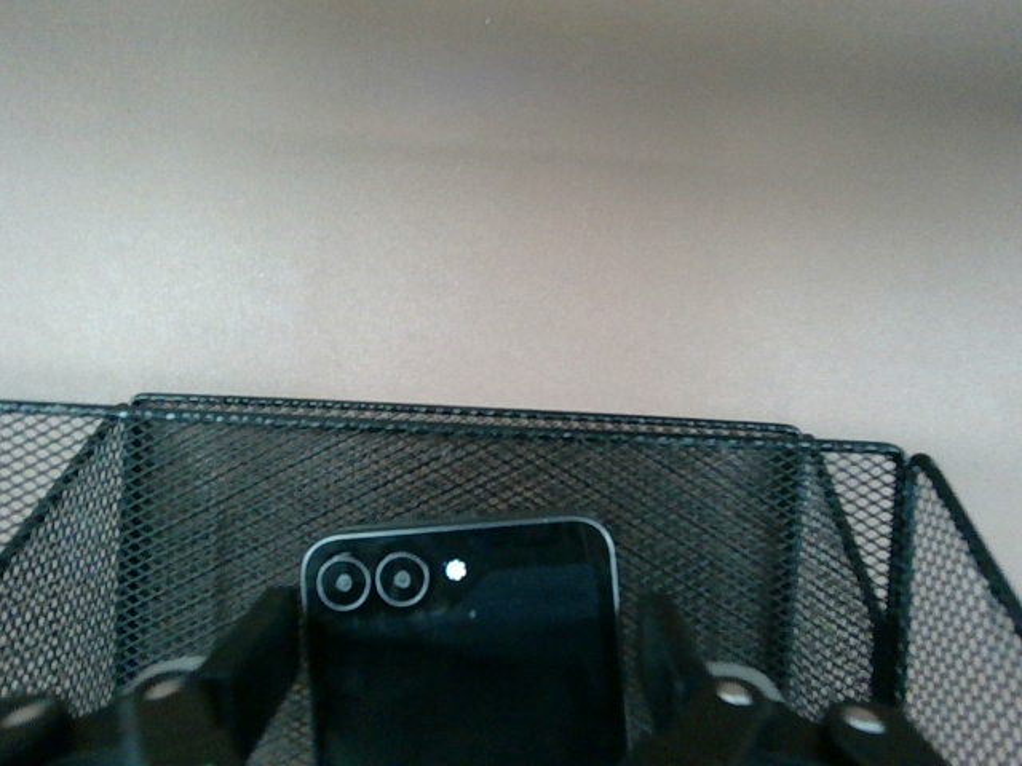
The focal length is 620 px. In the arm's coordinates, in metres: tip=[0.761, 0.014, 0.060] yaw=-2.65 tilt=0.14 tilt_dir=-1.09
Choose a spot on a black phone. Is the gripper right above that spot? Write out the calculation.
Black phone: pixel (460, 639)
Spot straight below the gripper: (474, 610)
Offset right in the picture ≈ -0.001 m
Offset up in the picture ≈ 0.002 m
Picture right, in the arm's axes = (cos(yaw), sin(yaw)) = (cos(-2.65), sin(-2.65)) = (-0.882, -0.472)
Picture up, in the arm's axes = (-sin(yaw), cos(yaw)) = (0.472, -0.882)
Move = offset right × picture right + offset up × picture up = -0.001 × (-0.882, -0.472) + 0.002 × (0.472, -0.882) = (0.002, -0.001) m
New position = tip + move = (0.761, 0.014) + (0.002, -0.001) = (0.763, 0.013) m
Distance to move = √(0.002² + (-0.001)²) = 0.002 m
Lined up (within 0.02 m)? 0.002 < 0.02, so yes
